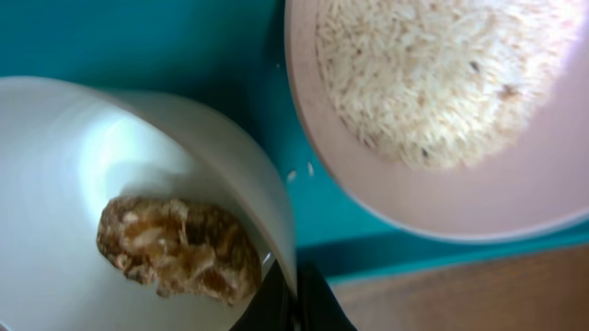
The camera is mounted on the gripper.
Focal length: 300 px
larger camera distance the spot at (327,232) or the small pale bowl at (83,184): spot at (327,232)
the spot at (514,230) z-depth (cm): 9.8
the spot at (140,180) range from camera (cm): 11.7
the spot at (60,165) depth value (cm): 10.7
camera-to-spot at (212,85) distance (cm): 11.7
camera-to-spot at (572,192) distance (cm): 9.7
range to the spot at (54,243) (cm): 11.1
